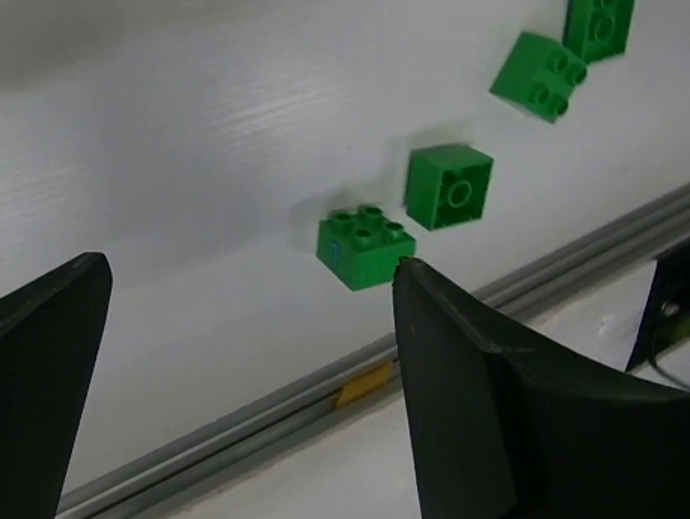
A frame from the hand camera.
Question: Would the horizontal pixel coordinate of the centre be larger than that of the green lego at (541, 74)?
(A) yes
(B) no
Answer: (B)

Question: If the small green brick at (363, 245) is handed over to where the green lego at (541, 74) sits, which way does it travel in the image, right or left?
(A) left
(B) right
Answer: (B)

